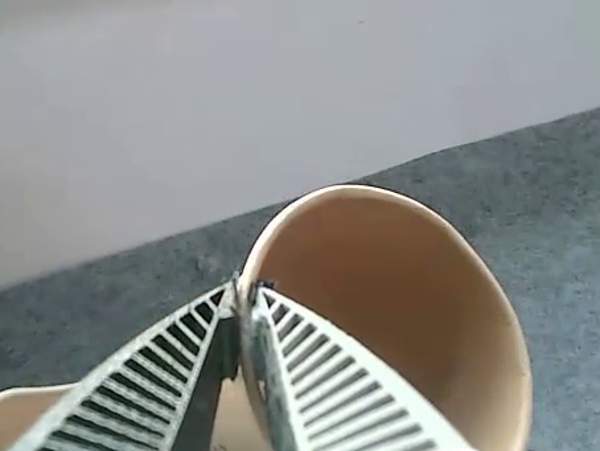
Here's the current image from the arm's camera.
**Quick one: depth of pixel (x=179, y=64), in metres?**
Approximately 0.39 metres.

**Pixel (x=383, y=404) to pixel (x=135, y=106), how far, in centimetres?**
Approximately 34 centimetres.

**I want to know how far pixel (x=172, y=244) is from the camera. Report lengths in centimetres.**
Approximately 49 centimetres.

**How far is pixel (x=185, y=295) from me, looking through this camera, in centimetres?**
Approximately 45 centimetres.

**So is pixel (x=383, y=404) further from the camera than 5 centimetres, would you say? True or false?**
True.

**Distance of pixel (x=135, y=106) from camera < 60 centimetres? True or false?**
True.

